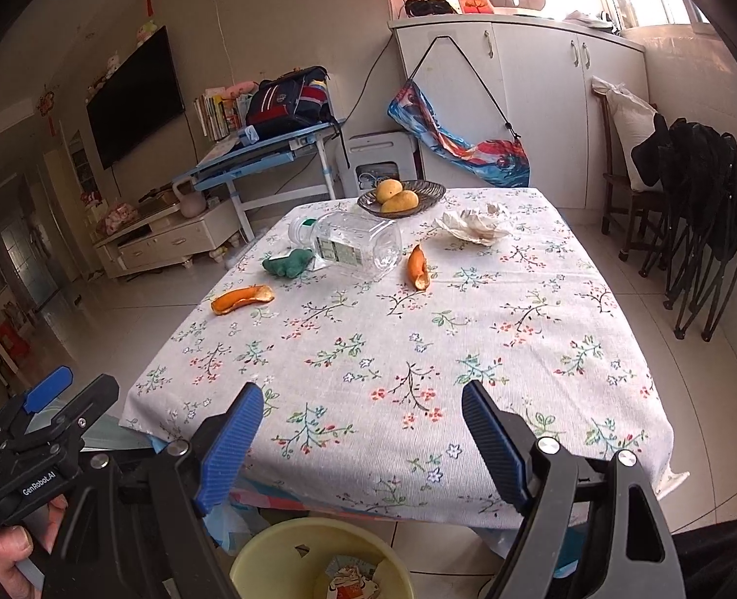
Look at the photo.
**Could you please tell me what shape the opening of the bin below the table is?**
The opening of the bin is round.

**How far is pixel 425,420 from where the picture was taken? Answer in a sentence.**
The distance from the camera to pixel 425,420 is 17.8 centimeters.

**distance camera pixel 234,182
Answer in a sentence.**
The distance between the lens and pixel 234,182 is 159.2 centimeters.

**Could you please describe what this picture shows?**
A gripper with blue-padded jaws faces a cloth-covered table holding a clear plastic container, orange peels, crumpled paper and a dish of yellow fruit, in a room with a television, a blue desk and white cabinets.

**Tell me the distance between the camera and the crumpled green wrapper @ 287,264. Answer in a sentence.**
Looking through the camera, the crumpled green wrapper @ 287,264 is about 35.9 centimeters away.

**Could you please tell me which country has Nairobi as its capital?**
Kenya.

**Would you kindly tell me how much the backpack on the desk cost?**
Sorry, the photo can't tell me that.

